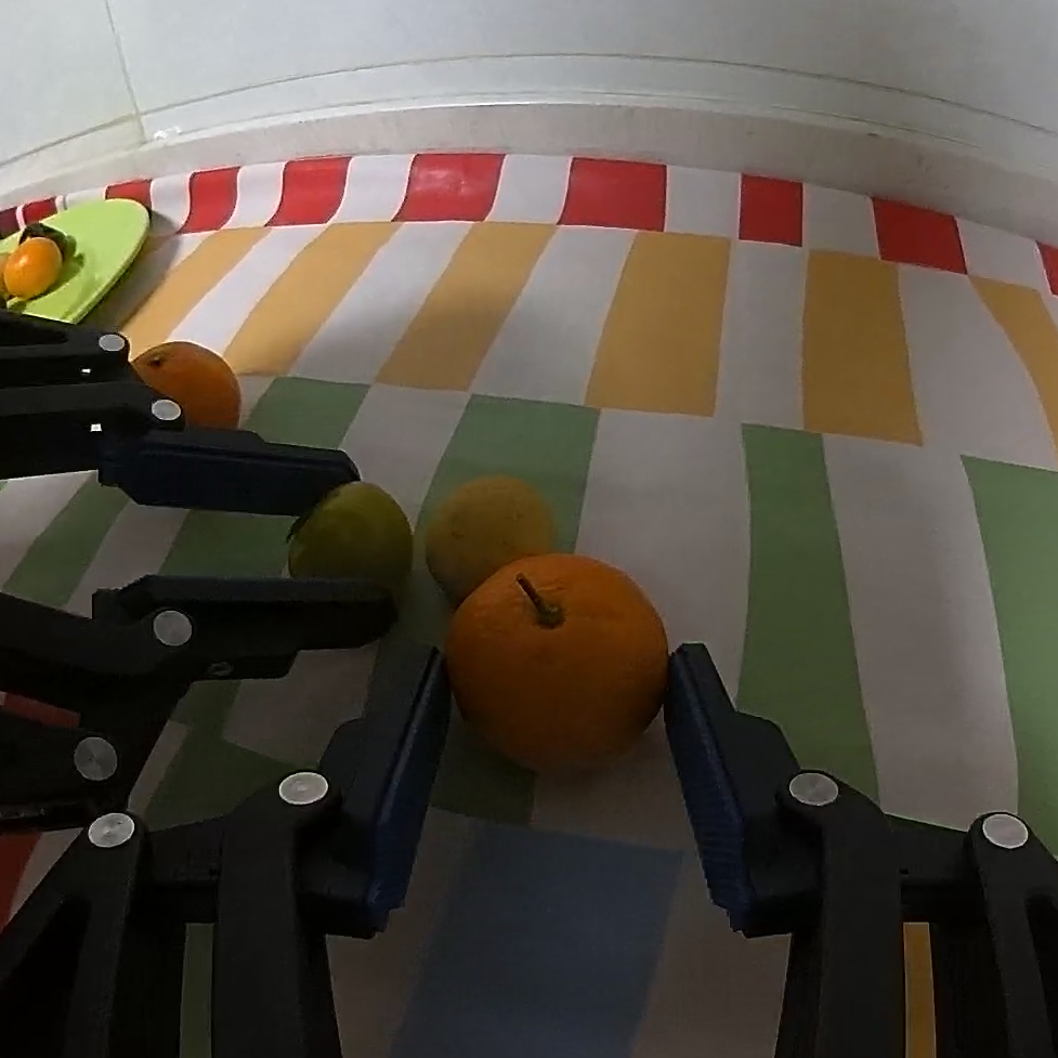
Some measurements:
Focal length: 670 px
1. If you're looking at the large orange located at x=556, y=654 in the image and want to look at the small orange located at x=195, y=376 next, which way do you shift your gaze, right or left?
left
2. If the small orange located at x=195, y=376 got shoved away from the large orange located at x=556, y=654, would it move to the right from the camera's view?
no
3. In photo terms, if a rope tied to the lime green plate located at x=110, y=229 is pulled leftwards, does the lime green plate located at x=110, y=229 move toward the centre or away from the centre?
away from the centre
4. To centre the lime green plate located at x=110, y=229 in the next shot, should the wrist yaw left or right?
left
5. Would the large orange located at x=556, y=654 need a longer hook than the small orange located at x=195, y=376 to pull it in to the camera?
no
